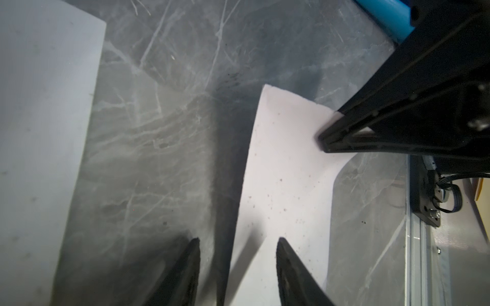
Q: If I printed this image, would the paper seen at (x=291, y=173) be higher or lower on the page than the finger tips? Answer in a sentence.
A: The paper seen at (x=291, y=173) is higher in the image.
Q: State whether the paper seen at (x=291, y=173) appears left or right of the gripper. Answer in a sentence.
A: Aligning the TCP with the paper seen at (x=291, y=173) requires a shift to the right.
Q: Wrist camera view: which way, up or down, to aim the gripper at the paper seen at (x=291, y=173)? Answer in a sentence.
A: In the camera picture, the vertical way to aim at the paper seen at (x=291, y=173) is up.
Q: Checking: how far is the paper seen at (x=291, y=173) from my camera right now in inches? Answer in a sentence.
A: The z-distance from the camera to the paper seen at (x=291, y=173) is 5.2 in.
